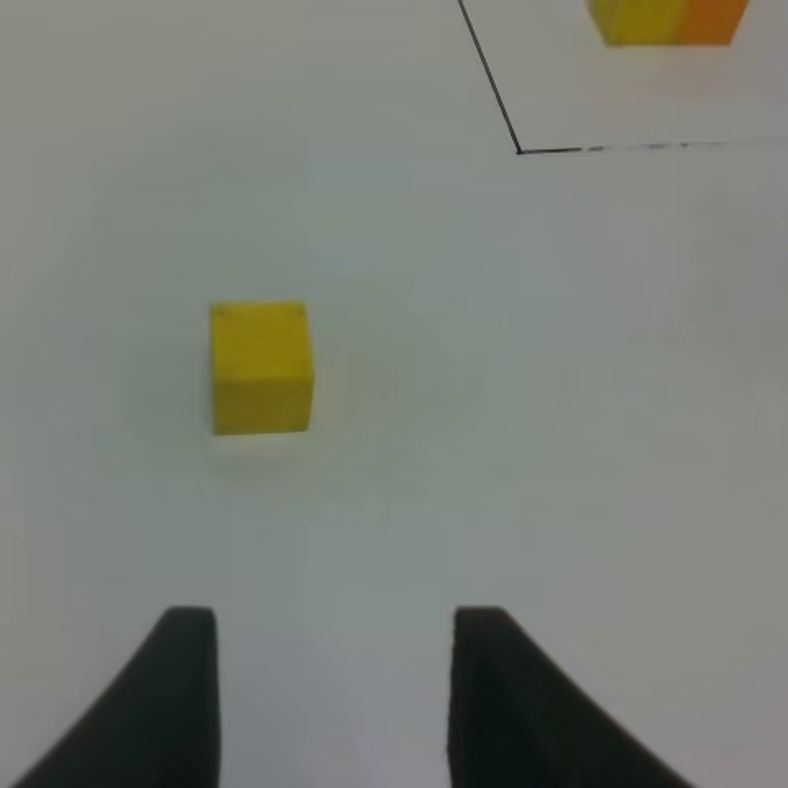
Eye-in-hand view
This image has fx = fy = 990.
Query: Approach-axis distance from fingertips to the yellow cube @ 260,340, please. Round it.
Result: 25 cm.
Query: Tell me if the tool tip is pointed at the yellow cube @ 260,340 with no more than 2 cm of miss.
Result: No.
